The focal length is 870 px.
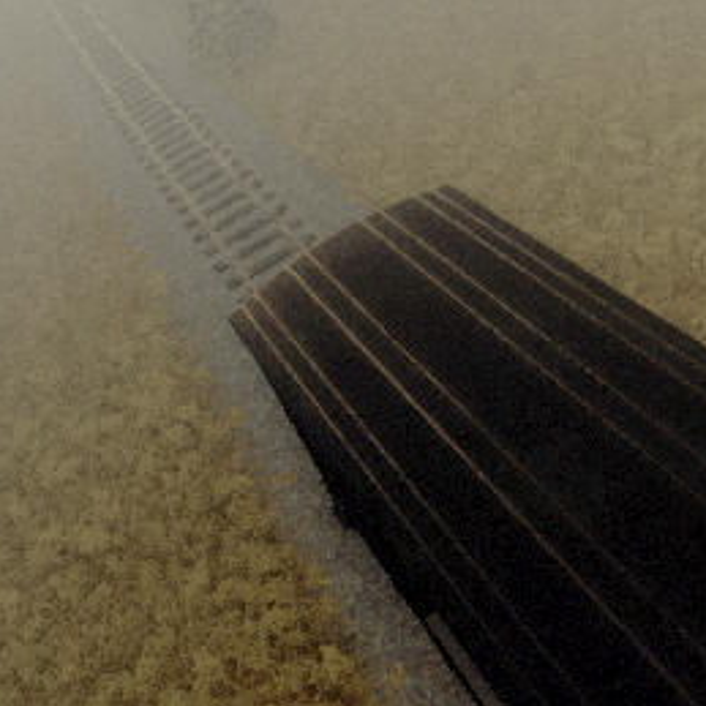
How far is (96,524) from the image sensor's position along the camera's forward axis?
672 inches

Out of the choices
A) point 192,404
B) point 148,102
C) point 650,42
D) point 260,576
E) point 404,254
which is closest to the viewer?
point 404,254

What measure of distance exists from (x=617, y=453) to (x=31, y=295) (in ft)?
70.6

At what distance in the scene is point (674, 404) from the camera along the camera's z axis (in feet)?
25.5

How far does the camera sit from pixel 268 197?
23675 mm

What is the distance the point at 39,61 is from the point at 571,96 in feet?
99.1

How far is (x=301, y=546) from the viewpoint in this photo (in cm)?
1475

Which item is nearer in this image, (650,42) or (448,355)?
(448,355)

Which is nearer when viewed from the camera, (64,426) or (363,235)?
(363,235)

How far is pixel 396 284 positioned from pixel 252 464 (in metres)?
7.58

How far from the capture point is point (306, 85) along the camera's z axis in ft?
94.5

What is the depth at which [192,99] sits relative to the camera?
31.2 meters

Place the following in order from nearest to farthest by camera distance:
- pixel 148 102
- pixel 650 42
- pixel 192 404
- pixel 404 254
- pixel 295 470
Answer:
pixel 404 254
pixel 295 470
pixel 192 404
pixel 650 42
pixel 148 102

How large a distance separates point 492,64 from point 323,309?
1729cm

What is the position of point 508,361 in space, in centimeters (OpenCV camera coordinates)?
(149, 10, 871)

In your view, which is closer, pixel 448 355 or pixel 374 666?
pixel 448 355

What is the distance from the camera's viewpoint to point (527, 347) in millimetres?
8783

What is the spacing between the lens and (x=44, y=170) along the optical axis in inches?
1299

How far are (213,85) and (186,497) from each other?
64.0ft

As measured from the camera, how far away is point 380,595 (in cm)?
1343

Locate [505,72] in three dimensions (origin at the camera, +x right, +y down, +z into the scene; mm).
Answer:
(4147, -7785, 24991)

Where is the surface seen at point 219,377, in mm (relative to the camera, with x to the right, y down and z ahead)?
(-2995, 565, 18958)
